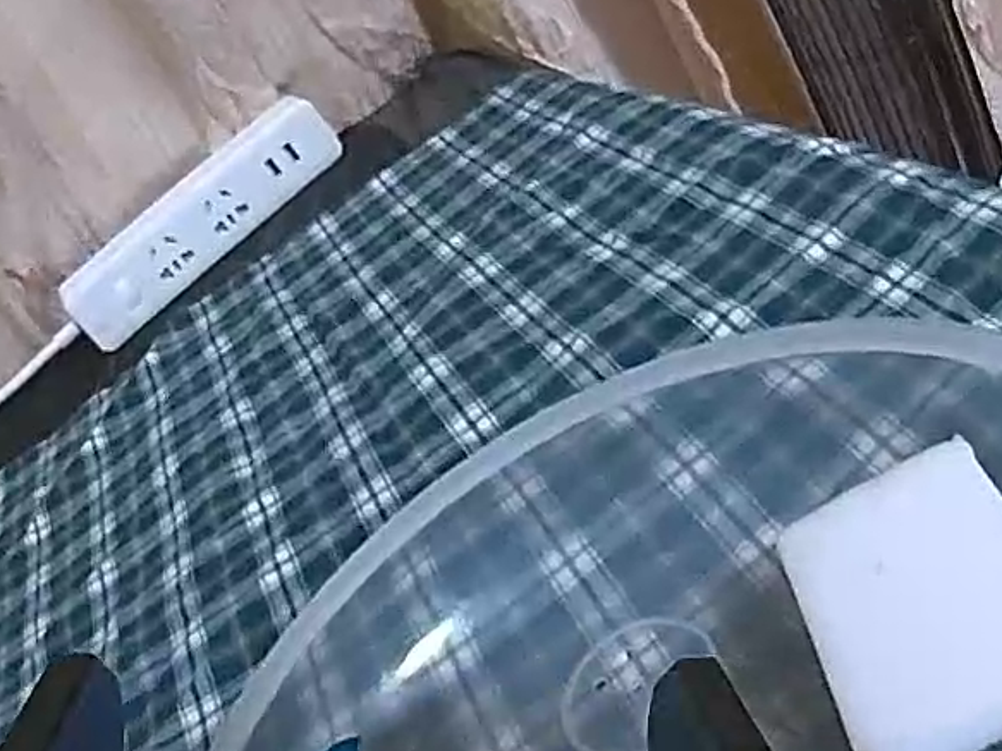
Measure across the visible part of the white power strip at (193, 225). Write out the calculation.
True size ≈ 18.6 cm
Opposite edges: (78, 325), (320, 116)
Apparent size = √((320 - 78)² + (325 - 116)²) = 320 px
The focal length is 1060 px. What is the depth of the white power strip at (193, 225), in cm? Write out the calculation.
Distance = focal length × true size / apparent size = 1060 × 18.6 / 320 = 61.6 cm
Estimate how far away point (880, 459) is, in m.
0.223
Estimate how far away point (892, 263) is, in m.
0.265
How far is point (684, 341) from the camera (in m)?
0.298
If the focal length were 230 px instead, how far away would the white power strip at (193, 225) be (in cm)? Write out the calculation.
Distance = focal length × true size / apparent size = 230 × 18.6 / 320 = 13.4 cm
